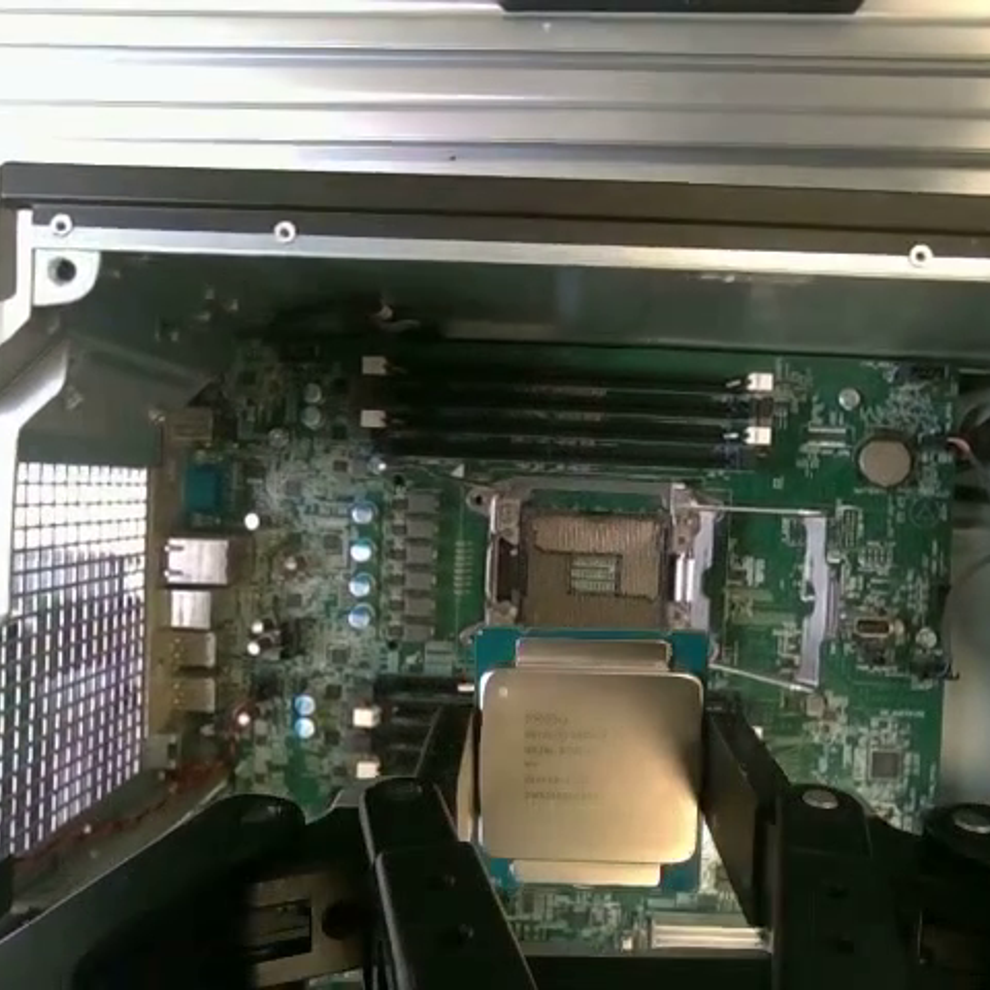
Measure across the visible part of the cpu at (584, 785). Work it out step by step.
Physical size ≈ 4.3 cm
Opposite edges: (581, 886), (590, 635)
Size in the image = √((590 − 581)² + (886 − 635)²) = 251 px
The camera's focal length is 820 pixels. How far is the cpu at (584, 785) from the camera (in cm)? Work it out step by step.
Depth = focal length × physical size / size in the image = 820 × 4.3 / 251 = 14.0 cm
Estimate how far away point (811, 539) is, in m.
0.28
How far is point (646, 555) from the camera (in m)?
0.33
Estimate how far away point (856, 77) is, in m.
0.34
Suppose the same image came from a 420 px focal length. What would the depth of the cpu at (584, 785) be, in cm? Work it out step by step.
Depth = focal length × physical size / size in the image = 420 × 4.3 / 251 = 7.2 cm
